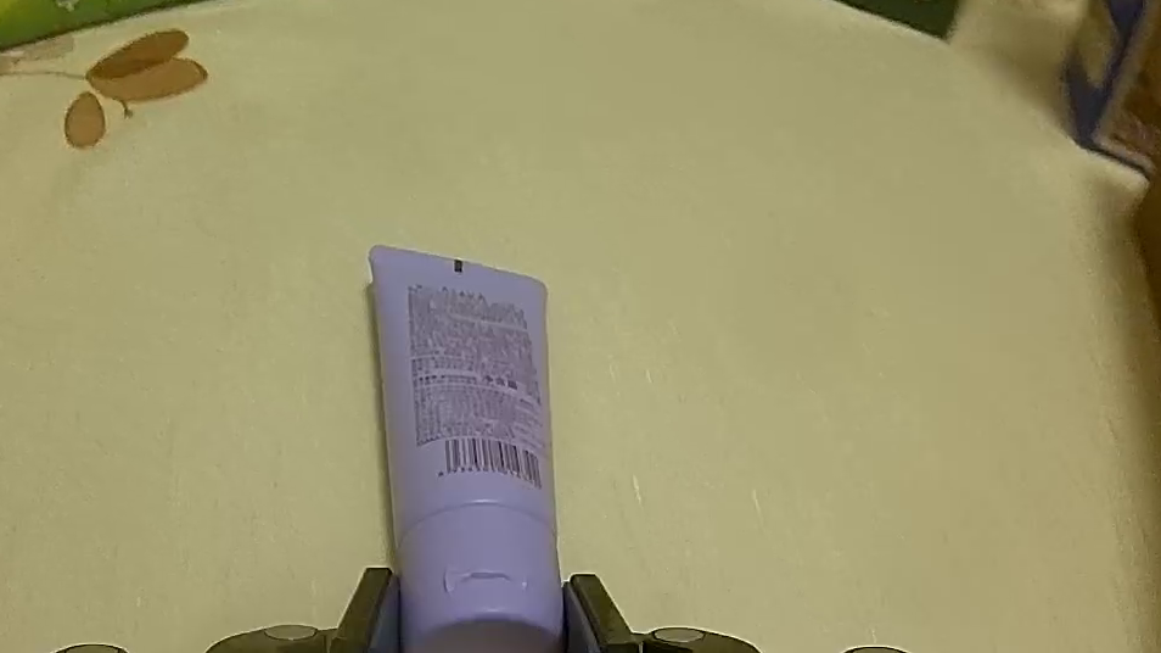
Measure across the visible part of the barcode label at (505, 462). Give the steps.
Actual size: about 1.7 cm
Opposite edges: (446, 452), (541, 468)
Apparent size = sqrt((541 - 446)^2 + (468 - 452)^2) = 96 px
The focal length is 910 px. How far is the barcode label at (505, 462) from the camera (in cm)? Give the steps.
Depth = focal length * actual size / apparent size = 910 * 1.7 / 96 = 16.1 cm
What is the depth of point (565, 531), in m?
0.184
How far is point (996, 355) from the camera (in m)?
0.219
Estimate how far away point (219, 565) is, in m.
0.177
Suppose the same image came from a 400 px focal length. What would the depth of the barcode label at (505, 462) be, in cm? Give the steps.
Depth = focal length * actual size / apparent size = 400 * 1.7 / 96 = 7.1 cm
